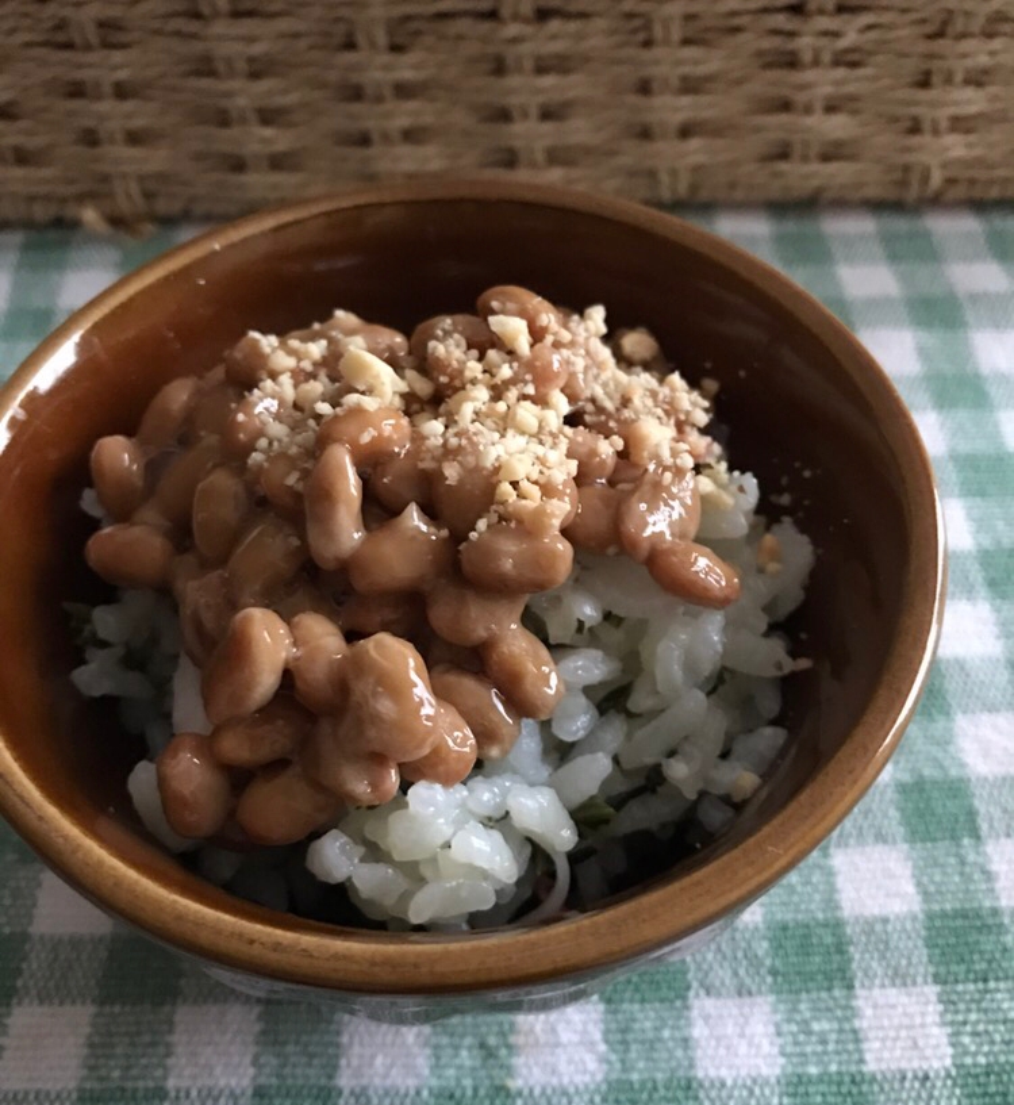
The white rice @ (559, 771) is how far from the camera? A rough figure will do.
About 0.22 meters
